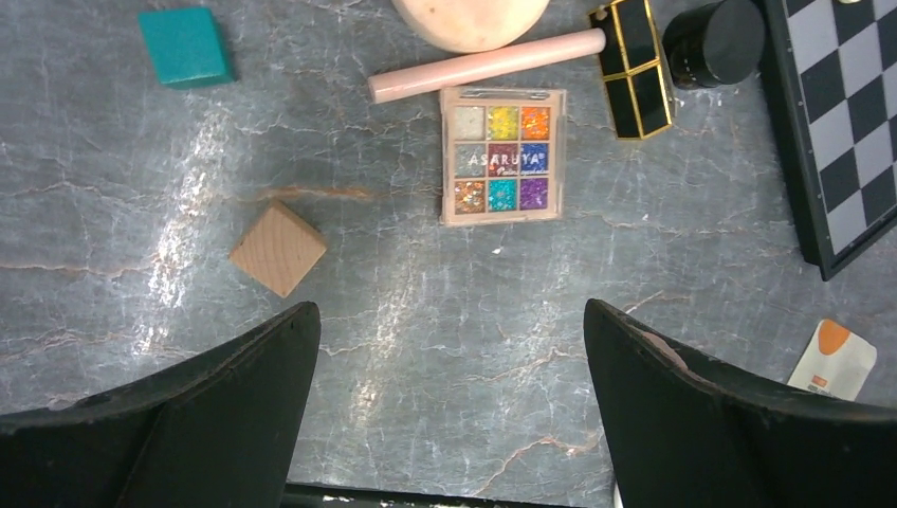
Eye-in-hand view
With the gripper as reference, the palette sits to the right.
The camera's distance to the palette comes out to 24.3 cm.
